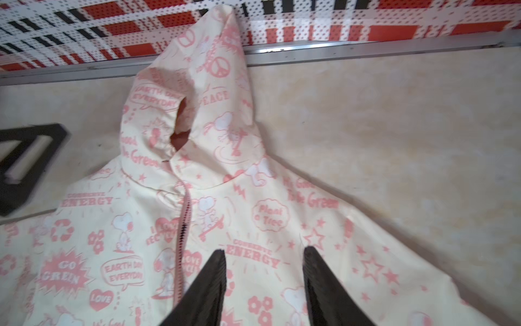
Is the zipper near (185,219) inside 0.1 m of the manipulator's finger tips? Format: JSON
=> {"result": false}
